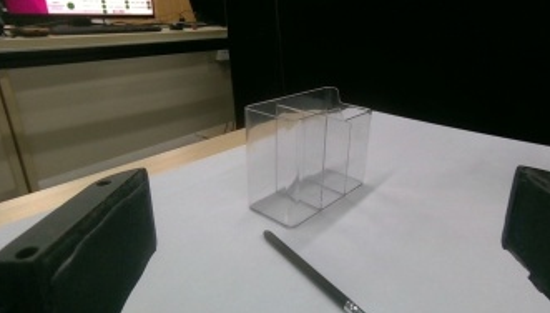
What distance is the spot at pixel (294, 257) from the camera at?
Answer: approximately 0.277 meters
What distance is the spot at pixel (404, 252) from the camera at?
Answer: approximately 0.289 meters
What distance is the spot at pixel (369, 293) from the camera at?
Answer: approximately 0.247 meters
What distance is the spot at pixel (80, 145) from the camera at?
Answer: approximately 1.495 meters
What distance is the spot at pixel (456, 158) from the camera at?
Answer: approximately 0.468 meters
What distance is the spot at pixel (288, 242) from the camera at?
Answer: approximately 0.303 meters
